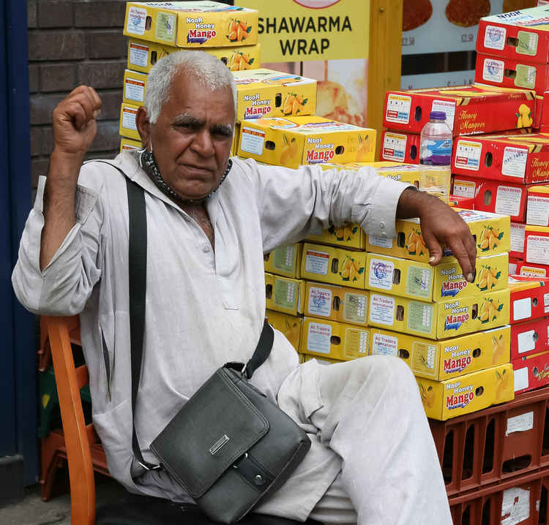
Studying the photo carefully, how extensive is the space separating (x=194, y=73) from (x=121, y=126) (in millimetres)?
1126

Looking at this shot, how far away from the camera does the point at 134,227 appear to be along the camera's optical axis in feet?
9.27

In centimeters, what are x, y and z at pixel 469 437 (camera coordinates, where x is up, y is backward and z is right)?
(-65, -372, 72)

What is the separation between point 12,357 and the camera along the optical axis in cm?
385

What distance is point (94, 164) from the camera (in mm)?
2920

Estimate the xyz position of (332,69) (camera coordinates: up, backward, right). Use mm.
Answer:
(1160, -6047, 350)

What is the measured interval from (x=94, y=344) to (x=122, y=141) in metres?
1.36

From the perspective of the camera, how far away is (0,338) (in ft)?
12.5

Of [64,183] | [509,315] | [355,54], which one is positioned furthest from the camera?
[355,54]

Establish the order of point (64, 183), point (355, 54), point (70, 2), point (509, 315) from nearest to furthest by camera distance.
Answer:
point (64, 183), point (509, 315), point (70, 2), point (355, 54)

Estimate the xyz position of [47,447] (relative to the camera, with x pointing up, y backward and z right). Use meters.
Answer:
(-0.73, -3.94, -0.89)

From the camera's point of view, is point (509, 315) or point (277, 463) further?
point (509, 315)

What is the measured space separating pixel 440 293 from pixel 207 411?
88 cm

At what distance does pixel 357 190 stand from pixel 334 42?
2930mm

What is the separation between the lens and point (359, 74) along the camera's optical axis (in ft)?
20.3

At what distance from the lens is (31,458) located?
3.96 metres

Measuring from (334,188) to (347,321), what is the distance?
18.2 inches

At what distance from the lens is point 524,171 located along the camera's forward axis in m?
4.05

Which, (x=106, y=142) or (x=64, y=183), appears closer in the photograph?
(x=64, y=183)

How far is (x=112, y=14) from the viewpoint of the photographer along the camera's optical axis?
4430mm

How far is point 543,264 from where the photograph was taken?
4043 millimetres

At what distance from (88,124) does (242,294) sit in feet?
2.32

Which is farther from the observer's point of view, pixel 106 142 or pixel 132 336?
pixel 106 142
